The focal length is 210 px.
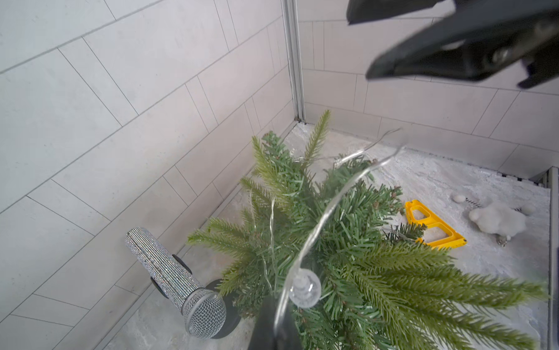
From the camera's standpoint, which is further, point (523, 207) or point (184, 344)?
point (523, 207)

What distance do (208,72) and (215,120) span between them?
110mm

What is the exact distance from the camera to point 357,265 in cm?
19.9

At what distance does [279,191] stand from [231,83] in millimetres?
470

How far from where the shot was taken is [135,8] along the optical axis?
0.361m

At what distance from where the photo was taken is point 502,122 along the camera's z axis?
0.531 metres

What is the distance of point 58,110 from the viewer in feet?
1.068

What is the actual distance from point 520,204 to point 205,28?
814mm

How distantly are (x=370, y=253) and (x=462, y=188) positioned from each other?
1.708 feet

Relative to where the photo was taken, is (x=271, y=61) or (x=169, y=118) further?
(x=271, y=61)

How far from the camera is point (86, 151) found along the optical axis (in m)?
0.369

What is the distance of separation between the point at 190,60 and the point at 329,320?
51.6 cm

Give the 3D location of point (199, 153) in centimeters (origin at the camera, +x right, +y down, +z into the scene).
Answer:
(-21.6, -5.3, 55.8)

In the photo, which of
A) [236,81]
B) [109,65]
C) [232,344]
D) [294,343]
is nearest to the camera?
[294,343]

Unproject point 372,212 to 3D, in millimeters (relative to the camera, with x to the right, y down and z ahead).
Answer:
(85, 33, 192)

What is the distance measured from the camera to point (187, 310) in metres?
0.242

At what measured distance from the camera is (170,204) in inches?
21.04

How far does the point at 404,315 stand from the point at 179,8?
570 millimetres

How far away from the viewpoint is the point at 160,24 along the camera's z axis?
0.398 metres

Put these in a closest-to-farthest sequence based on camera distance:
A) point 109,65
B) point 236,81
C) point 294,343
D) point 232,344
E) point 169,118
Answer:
point 294,343, point 109,65, point 232,344, point 169,118, point 236,81

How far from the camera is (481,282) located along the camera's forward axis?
0.544 ft

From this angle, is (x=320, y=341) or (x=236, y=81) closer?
(x=320, y=341)

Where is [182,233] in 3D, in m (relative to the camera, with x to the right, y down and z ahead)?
(-0.281, 0.159, 0.591)
